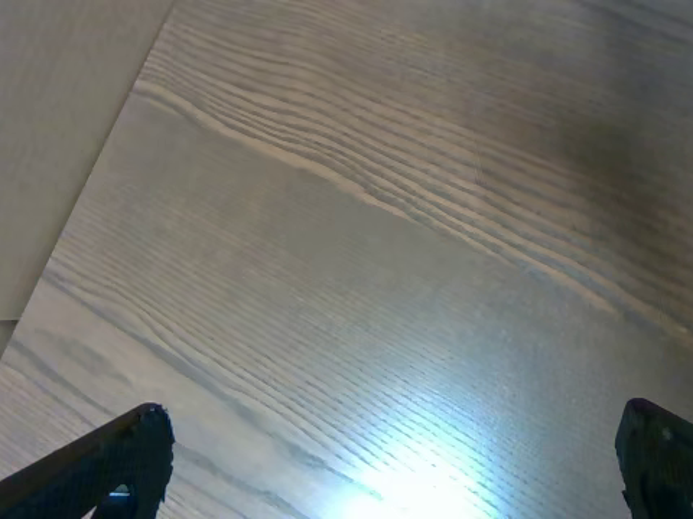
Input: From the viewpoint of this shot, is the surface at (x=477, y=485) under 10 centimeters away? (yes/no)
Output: no
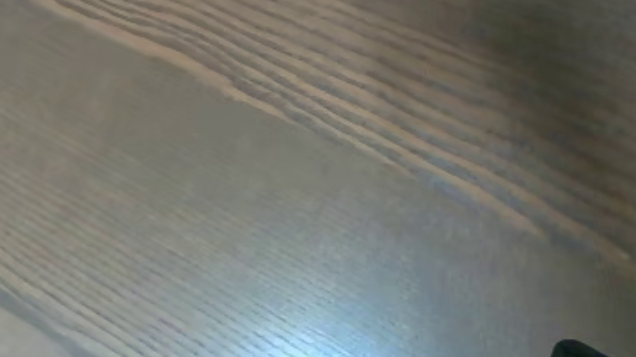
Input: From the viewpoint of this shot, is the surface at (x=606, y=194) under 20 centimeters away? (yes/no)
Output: no
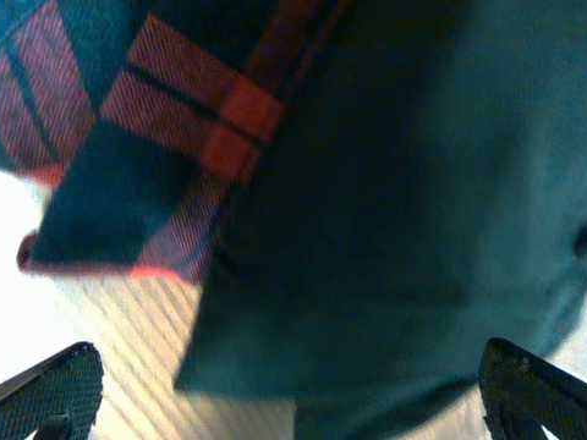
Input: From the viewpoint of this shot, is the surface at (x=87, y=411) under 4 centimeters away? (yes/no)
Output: no
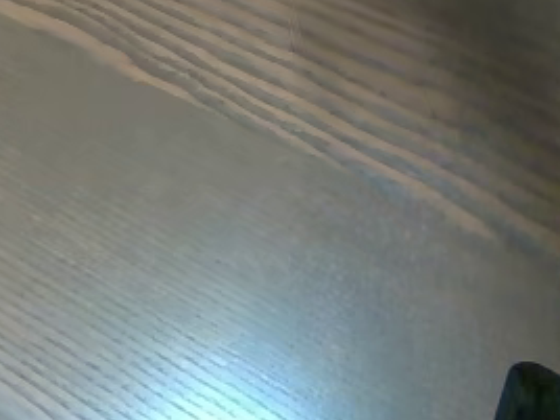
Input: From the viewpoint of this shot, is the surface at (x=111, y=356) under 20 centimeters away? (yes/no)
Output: no
